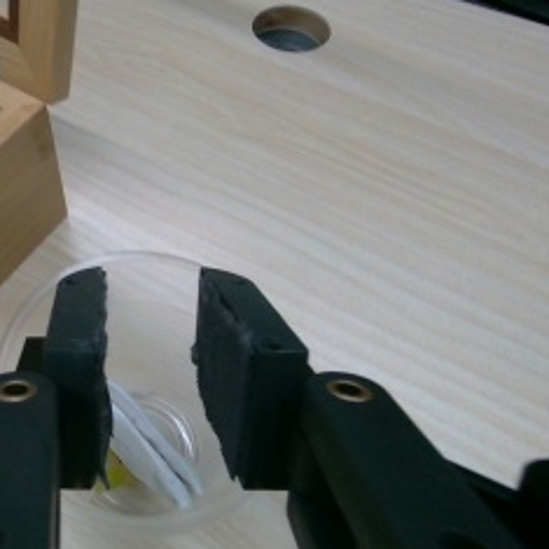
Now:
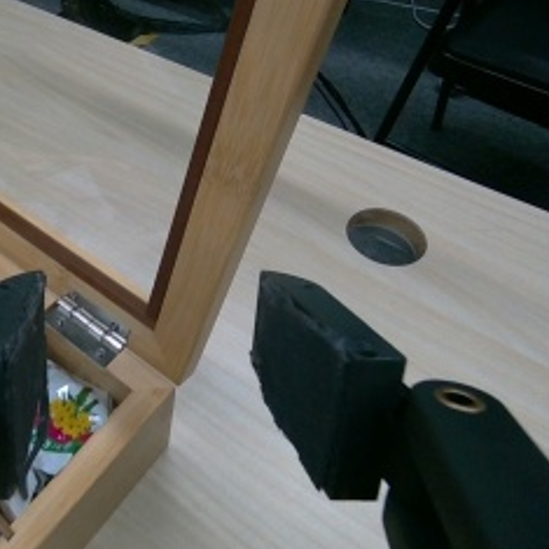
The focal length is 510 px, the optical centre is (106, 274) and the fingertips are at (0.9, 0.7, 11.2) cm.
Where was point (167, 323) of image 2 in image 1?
[26, 30]
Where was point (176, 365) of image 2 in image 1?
[44, 80]
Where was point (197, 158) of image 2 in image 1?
out of view
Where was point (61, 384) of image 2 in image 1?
out of view
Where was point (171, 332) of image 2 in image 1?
[32, 41]
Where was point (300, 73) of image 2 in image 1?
out of view
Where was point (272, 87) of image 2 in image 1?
out of view
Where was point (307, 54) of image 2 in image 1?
out of view
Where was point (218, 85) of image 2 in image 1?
out of view
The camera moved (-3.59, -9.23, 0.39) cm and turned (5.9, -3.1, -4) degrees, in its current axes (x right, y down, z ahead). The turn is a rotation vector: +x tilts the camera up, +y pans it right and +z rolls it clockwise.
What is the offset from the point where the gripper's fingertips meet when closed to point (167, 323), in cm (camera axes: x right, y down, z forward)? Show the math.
Same point in image 1: (26, 30)
Lens distortion: small
With the camera's turn undone = (26, 30) rotated by (-5.9, 3.1, 4) degrees = (71, 89)
Parallax in y = 89 − 323 = -234 px
Pixels from centre = 89 − 274 = -185 px
Depth = (focal length × move down − pixels from centre × move ahead) ÷ parallax = (510 × (-9.23) − (-185) × 0.39) ÷ (-234) = (-4707.3 − (-72.15)) ÷ (-234) = -4635.15 ÷ (-234) = 19.8 cm
Right of the camera = (x − centre x) × depth ÷ focal length = (167 − 106) × 19.8 ÷ 510 = 2.4 cm
Down from the camera = (y − centre y) × depth ÷ focal length = (323 − 274) × 19.8 ÷ 510 = 1.9 cm
From the fingertips = (right, down, depth) − fingertips = (2.4, 1.9, 19.8) − (0.9, 0.7, 11.2) = (1.5, 1.2, 8.6) cm
Between the fingers? no
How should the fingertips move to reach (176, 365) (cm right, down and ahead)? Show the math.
Same point in image 1: (44, 80)
Lens distortion: small
With the camera's turn undone = (44, 80) rotated by (-5.9, 3.1, 4) degrees = (85, 136)
Parallax in y = 136 − 365 = -229 px
Pixels from centre = 136 − 274 = -138 px
Depth = (focal length × move down − pixels from centre × move ahead) ÷ parallax = (510 × (-9.23) − (-138) × 0.39) ÷ (-229) = (-4707.3 − (-53.82)) ÷ (-229) = -4653.48 ÷ (-229) = 20.3 cm
Right of the camera = (x − centre x) × depth ÷ focal length = (176 − 106) × 20.3 ÷ 510 = 2.8 cm
Down from the camera = (y − centre y) × depth ÷ focal length = (365 − 274) × 20.3 ÷ 510 = 3.6 cm
From the fingertips = (right, down, depth) − fingertips = (2.8, 3.6, 20.3) − (0.9, 0.7, 11.2) = (1.9, 2.9, 9.1) cm
Between the fingers? no
